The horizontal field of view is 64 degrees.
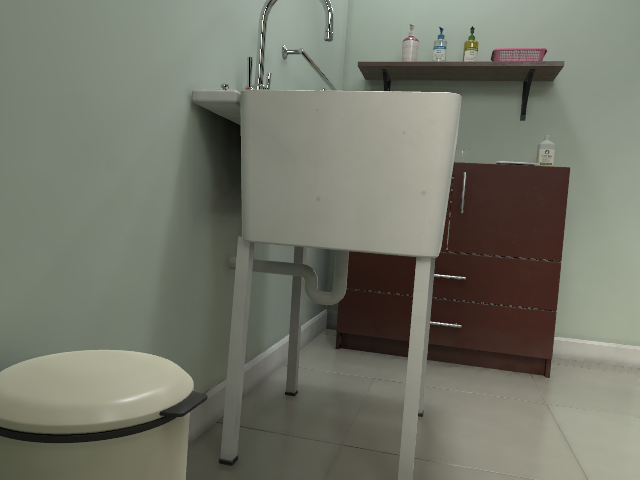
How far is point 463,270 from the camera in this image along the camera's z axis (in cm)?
215.7

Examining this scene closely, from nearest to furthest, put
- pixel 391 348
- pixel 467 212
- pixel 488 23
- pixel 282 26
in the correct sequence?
pixel 282 26, pixel 467 212, pixel 391 348, pixel 488 23

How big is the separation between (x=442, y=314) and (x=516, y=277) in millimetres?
337

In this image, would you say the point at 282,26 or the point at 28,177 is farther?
the point at 282,26

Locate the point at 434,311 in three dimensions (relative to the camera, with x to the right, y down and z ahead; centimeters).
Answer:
(48.7, 30.4, 219.0)

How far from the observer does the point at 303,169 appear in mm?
1127

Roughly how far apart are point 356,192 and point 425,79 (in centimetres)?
167.8

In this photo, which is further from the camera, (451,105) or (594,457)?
(594,457)

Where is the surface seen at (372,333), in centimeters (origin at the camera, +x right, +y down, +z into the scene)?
(23.0, 41.0, 225.7)

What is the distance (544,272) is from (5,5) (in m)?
1.98

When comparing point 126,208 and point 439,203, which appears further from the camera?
point 439,203

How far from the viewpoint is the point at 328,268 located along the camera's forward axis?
272.5cm

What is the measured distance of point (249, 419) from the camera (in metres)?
1.47

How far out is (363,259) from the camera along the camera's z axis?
2258mm

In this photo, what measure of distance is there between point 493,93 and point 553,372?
4.344ft

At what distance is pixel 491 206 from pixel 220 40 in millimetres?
1315

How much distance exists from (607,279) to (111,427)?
2430mm

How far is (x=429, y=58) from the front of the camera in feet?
8.45

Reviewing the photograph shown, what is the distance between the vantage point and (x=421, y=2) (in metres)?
2.58

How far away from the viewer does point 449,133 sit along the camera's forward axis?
1.05m

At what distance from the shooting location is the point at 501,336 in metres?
2.13

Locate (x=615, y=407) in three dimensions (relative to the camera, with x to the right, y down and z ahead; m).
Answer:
(1.034, 0.586, 1.801)

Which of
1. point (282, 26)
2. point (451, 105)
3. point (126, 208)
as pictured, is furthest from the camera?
point (282, 26)
